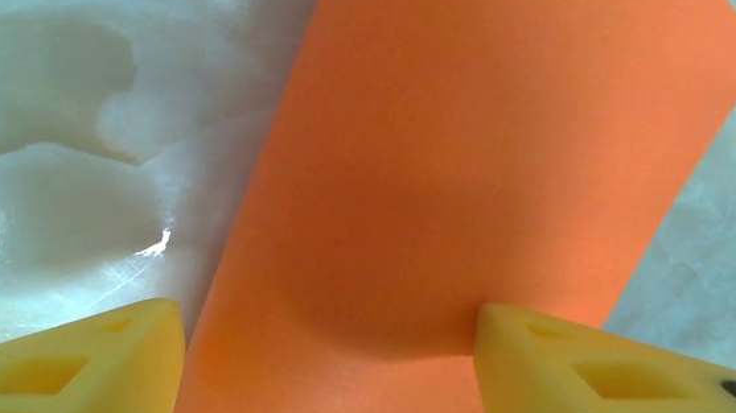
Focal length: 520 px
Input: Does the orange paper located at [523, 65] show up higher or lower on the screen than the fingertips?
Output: In the 2D image, the orange paper located at [523, 65] appears higher than the fingertips.
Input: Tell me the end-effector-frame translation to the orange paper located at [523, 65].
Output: Go 1.3 inches right, 1.7 inches up and 0.7 inches forward.
